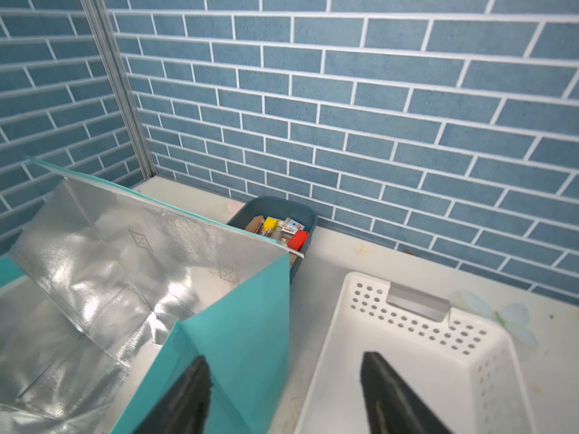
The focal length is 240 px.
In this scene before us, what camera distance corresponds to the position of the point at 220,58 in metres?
0.536

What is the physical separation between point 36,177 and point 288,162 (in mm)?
602

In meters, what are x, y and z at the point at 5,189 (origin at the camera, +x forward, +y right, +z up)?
(0.517, -0.628, 0.056)

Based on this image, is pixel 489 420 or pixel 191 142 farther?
pixel 191 142

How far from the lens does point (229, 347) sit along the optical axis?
17.1 centimetres

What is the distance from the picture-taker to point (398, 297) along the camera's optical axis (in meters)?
0.376

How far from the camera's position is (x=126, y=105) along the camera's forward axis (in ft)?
2.268

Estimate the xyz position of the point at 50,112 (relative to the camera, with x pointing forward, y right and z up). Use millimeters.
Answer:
(560, -563, 228)

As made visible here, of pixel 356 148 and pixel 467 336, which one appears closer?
pixel 467 336

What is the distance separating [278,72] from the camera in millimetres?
498

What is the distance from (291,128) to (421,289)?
409 mm

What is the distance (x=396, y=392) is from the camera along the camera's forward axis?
72 millimetres

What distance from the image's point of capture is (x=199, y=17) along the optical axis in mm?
510

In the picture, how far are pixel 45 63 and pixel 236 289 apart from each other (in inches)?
28.90

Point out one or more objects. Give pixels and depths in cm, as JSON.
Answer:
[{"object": "white perforated basket", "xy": [419, 326], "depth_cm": 38.2}]

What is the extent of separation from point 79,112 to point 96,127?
0.048 meters

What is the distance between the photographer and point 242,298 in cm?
16.1

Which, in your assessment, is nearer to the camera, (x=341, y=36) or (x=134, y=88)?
(x=341, y=36)
